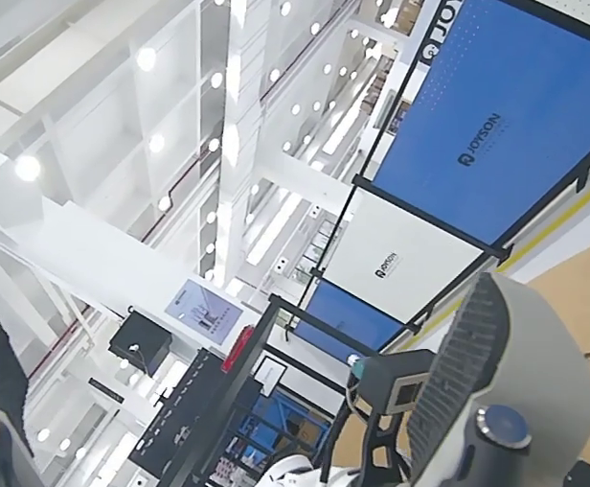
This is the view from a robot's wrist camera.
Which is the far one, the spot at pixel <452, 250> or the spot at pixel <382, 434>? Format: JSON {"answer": "spot at pixel <452, 250>"}
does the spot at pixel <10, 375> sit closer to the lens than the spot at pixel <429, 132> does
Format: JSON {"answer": true}
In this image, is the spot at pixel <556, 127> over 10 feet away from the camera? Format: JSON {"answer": false}
